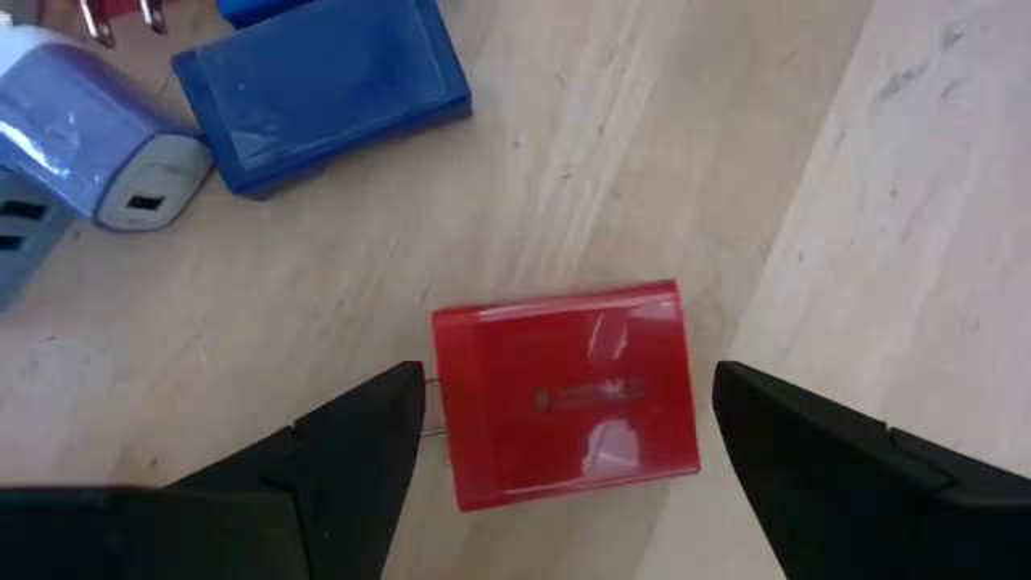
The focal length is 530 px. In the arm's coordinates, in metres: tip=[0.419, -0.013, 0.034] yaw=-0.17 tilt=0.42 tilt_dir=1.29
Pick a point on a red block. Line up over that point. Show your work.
Red block: pixel (564, 395)
Going straight down, the gripper lands at: (568, 381)
Offset right in the picture ≈ 0.000 m
Offset up in the picture ≈ -0.003 m
Picture right, in the arm's axes = (cos(yaw), sin(yaw)) = (cos(-0.17), sin(-0.17)) = (0.986, -0.169)
Picture up, in the arm's axes = (-sin(yaw), cos(yaw)) = (0.169, 0.986)
Move = offset right × picture right + offset up × picture up = 0.000 × (0.986, -0.169) + (-0.003) × (0.169, 0.986) = (-0.001, -0.003) m
Goal = tip + move = (0.419, -0.013) + (-0.001, -0.003) = (0.418, -0.016) m
Distance to move = √((-0.001)² + (-0.003)²) = 0.003 m
Lined up to begin with (within 0.02 m)? 0.003 < 0.02, so yes
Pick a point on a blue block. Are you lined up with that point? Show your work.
Blue block: pixel (324, 87)
Going straight down, the gripper lands at: (568, 381)
Offset right in the picture ≈ -0.052 m
Offset up in the picture ≈ 0.063 m
Picture right, in the arm's axes = (cos(yaw), sin(yaw)) = (cos(-0.17), sin(-0.17)) = (0.986, -0.169)
Picture up, in the arm's axes = (-sin(yaw), cos(yaw)) = (0.169, 0.986)
Move = offset right × picture right + offset up × picture up = -0.052 × (0.986, -0.169) + 0.063 × (0.169, 0.986) = (-0.041, 0.071) m
Goal = tip + move = (0.419, -0.013) + (-0.041, 0.071) = (0.378, 0.058) m
Distance to move = √((-0.041)² + 0.071²) = 0.082 m
Lined up (within 0.02 m)? 0.082 ≥ 0.02, so no
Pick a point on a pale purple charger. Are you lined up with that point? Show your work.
Pale purple charger: pixel (97, 136)
Going straight down, the gripper lands at: (568, 381)
Offset right in the picture ≈ -0.093 m
Offset up in the picture ≈ 0.048 m
Picture right, in the arm's axes = (cos(yaw), sin(yaw)) = (cos(-0.17), sin(-0.17)) = (0.986, -0.169)
Picture up, in the arm's axes = (-sin(yaw), cos(yaw)) = (0.169, 0.986)
Move = offset right × picture right + offset up × picture up = -0.093 × (0.986, -0.169) + 0.048 × (0.169, 0.986) = (-0.084, 0.063) m
Goal = tip + move = (0.419, -0.013) + (-0.084, 0.063) = (0.335, 0.050) m
Distance to move = √((-0.084)² + 0.063²) = 0.105 m
Lined up (within 0.02 m)? 0.105 ≥ 0.02, so no
